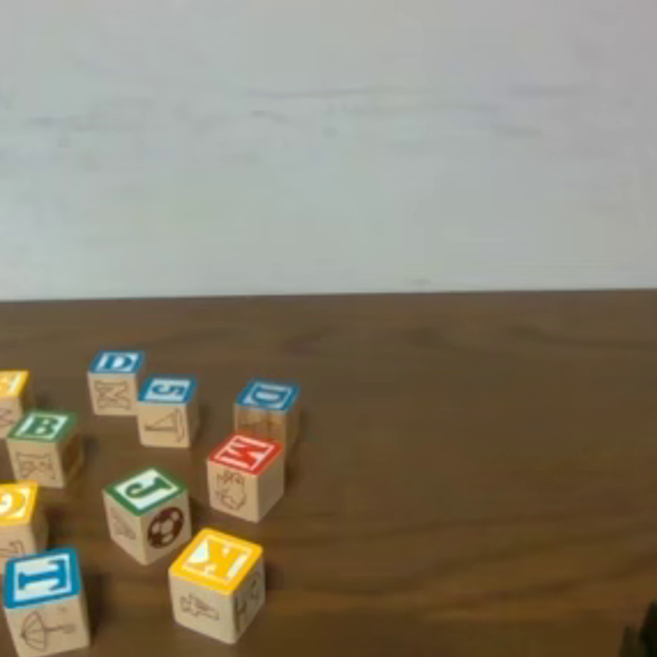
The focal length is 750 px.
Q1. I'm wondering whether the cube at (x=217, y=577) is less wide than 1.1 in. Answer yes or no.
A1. No.

